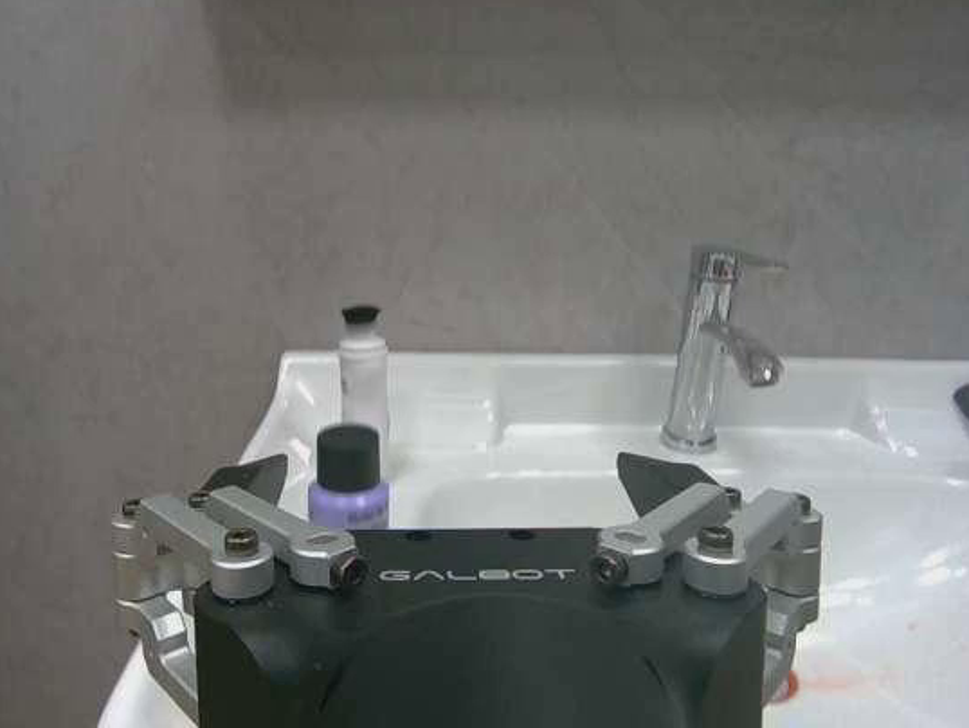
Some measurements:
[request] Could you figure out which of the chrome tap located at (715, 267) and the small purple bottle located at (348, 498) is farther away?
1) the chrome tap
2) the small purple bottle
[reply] 1
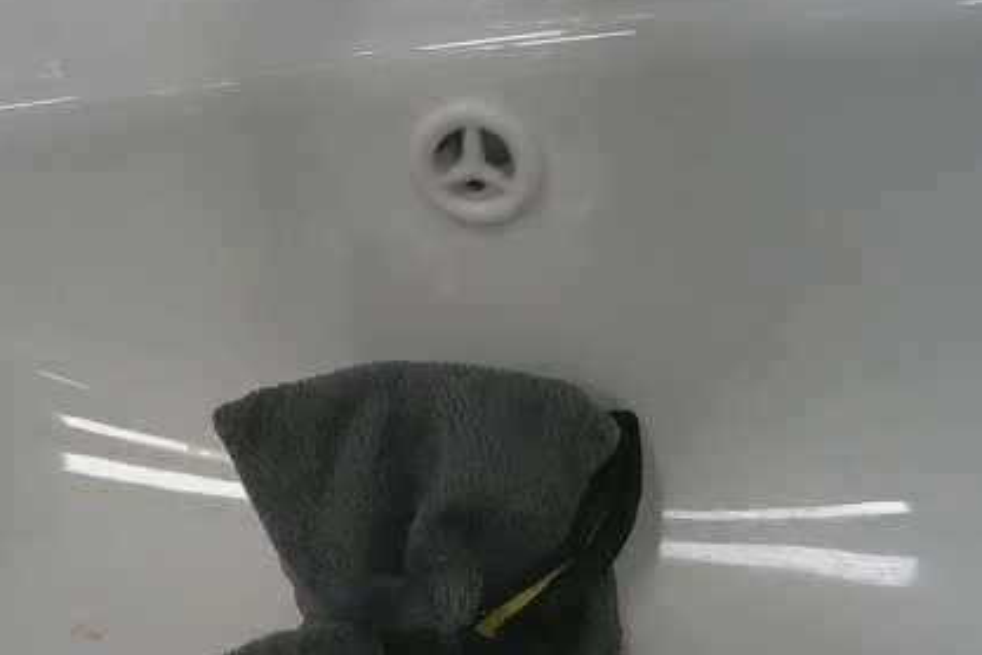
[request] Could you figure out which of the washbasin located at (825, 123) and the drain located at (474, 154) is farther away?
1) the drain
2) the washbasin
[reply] 1
